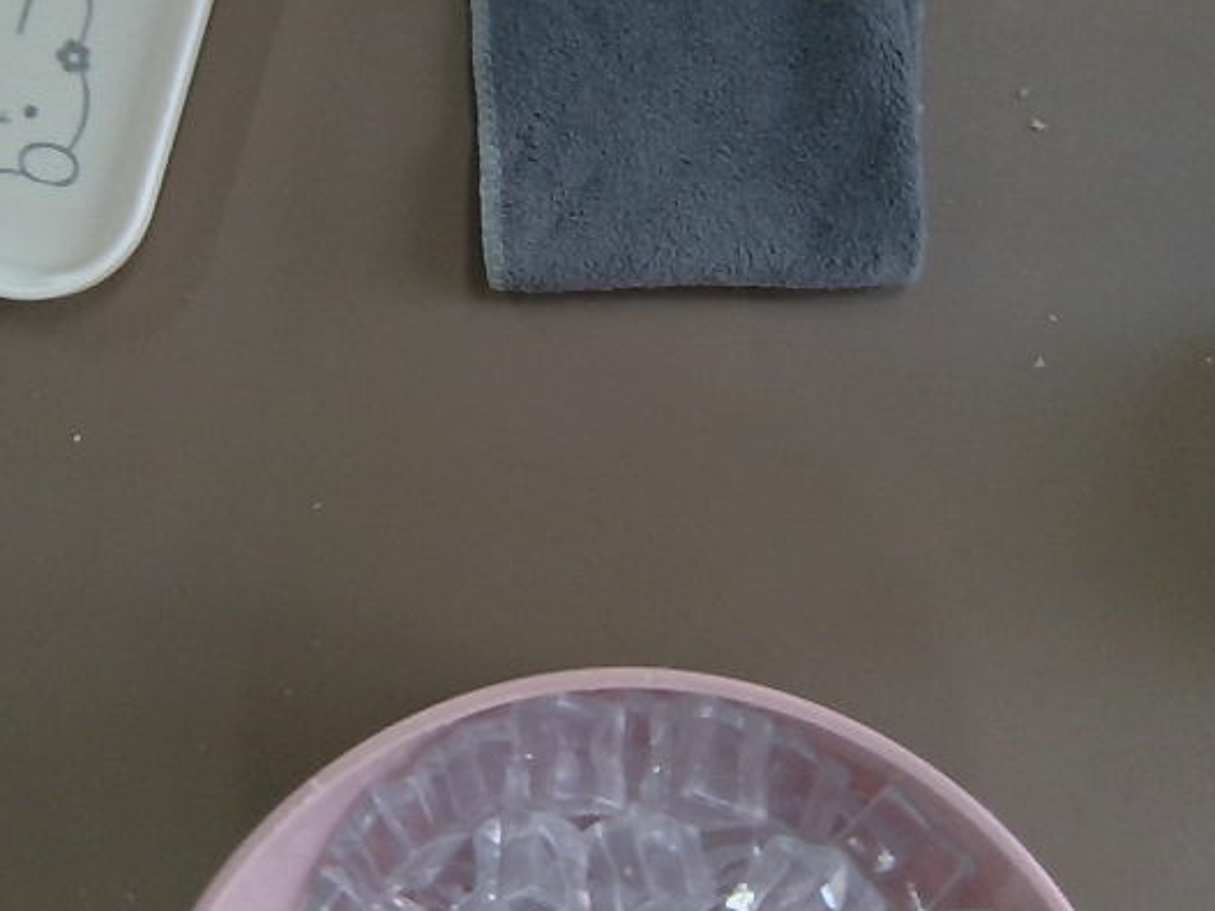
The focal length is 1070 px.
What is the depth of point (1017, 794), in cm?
29.5
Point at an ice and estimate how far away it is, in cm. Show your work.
Position in the image: (918, 866)
Edges: (862, 811), (949, 897)
Apparent span = sqrt((949 - 862)^2 + (897 - 811)^2) = 122 px
Real span ≈ 2.5 cm
Distance from the camera = focal length * real span / apparent span = 1070 * 2.5 / 122 = 21.9 cm
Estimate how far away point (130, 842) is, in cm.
30.8
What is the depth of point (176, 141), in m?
0.319
